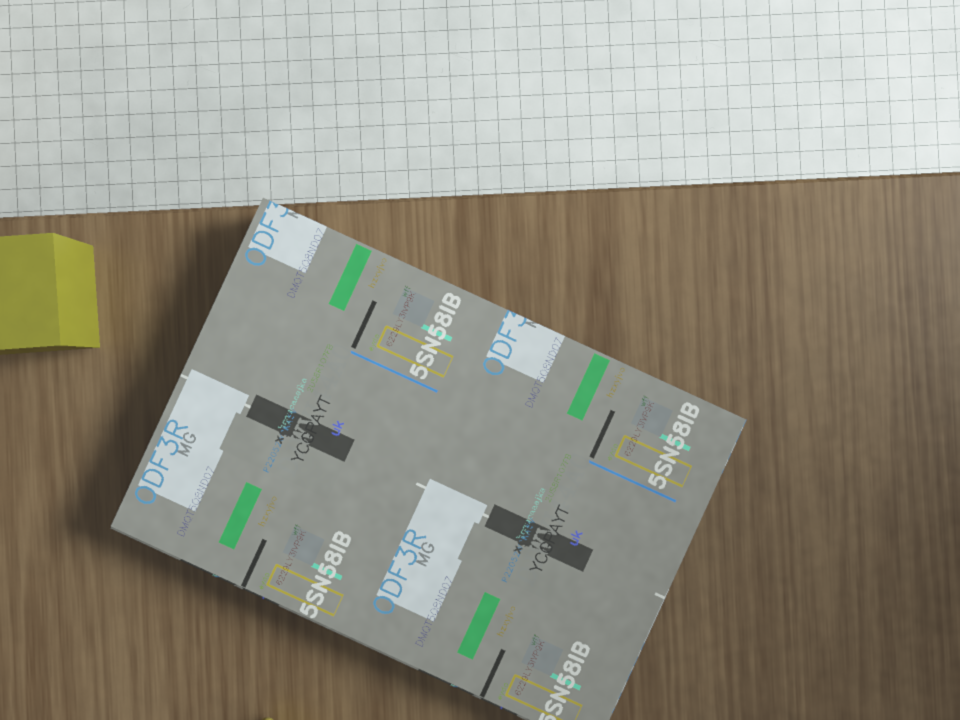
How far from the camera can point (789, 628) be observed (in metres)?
0.445

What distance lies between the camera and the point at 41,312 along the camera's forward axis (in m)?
0.404

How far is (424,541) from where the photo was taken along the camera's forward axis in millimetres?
418

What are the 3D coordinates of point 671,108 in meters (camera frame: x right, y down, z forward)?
(0.191, -0.252, 1.089)

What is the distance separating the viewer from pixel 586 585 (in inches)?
16.45

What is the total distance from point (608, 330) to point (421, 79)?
2.318 ft

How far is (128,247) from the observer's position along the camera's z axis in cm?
44.6

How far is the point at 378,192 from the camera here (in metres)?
1.089

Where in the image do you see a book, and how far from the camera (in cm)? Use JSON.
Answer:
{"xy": [427, 472], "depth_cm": 41.8}

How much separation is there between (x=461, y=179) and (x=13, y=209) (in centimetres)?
44.9

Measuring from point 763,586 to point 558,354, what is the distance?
0.427ft

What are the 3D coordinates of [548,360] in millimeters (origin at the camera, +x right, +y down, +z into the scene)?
(26, 0, 419)

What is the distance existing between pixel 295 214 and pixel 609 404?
0.463 ft

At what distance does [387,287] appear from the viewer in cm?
41.9

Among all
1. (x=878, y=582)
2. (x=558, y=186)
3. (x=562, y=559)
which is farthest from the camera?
(x=558, y=186)

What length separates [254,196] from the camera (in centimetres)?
108.9

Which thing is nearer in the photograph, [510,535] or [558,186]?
[510,535]

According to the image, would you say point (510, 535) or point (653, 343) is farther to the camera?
point (653, 343)
